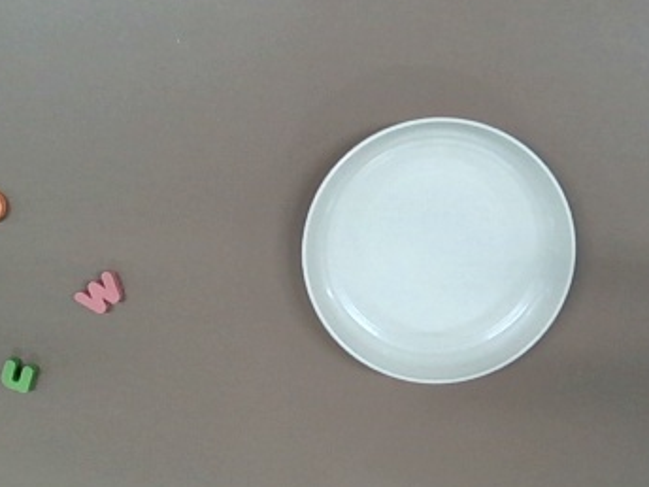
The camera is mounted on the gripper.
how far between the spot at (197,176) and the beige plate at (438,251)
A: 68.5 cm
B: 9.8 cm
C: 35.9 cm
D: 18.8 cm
D
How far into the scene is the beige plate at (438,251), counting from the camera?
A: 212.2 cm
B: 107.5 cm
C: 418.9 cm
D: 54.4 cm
D
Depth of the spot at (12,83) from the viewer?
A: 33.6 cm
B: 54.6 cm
B
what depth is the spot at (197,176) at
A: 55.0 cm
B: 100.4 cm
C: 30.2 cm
A
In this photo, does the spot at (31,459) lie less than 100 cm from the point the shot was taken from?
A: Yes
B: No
A
